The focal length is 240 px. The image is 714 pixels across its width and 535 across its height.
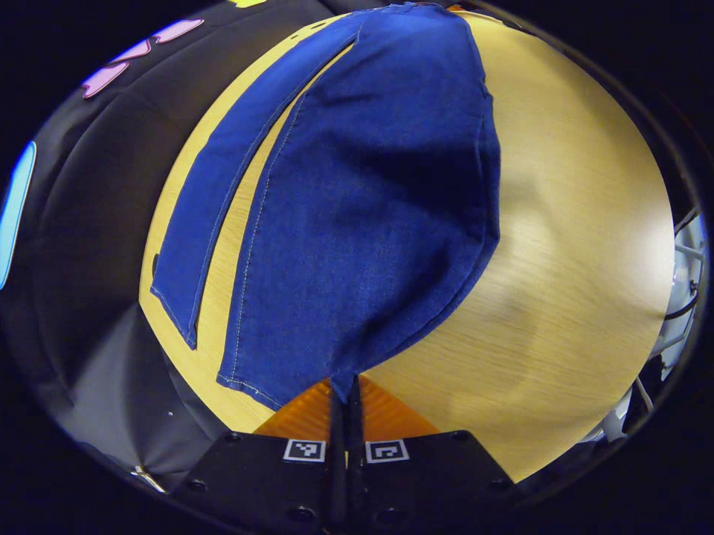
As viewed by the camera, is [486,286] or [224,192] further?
[224,192]

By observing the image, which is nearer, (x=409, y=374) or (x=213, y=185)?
(x=409, y=374)

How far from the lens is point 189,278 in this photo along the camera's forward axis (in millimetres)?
262

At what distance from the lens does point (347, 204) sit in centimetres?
16.0

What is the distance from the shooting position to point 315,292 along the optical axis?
0.541 ft

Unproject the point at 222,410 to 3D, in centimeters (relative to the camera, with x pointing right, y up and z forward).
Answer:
(-17.3, -21.1, 21.8)

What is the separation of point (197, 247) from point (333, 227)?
0.21m

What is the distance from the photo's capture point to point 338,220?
0.532 feet

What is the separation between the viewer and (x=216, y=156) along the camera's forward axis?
269 millimetres

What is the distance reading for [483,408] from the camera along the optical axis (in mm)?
111

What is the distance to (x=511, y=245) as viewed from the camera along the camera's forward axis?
0.12 metres

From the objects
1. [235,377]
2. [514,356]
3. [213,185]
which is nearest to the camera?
[514,356]

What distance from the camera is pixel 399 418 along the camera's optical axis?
0.265 feet

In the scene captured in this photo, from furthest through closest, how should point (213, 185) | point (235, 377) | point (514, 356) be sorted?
point (213, 185) → point (235, 377) → point (514, 356)

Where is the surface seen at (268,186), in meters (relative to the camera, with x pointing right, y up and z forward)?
(-0.082, 0.086, 0.198)

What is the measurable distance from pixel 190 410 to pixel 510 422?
64.1cm

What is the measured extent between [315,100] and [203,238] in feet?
0.75

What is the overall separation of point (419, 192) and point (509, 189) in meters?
0.06

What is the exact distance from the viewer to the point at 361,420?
0.08 meters

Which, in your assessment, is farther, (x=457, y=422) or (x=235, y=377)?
(x=235, y=377)

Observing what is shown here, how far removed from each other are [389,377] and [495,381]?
7.0 centimetres

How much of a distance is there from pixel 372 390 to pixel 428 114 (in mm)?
212

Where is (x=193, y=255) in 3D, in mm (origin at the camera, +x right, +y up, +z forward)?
(-217, 20, 262)
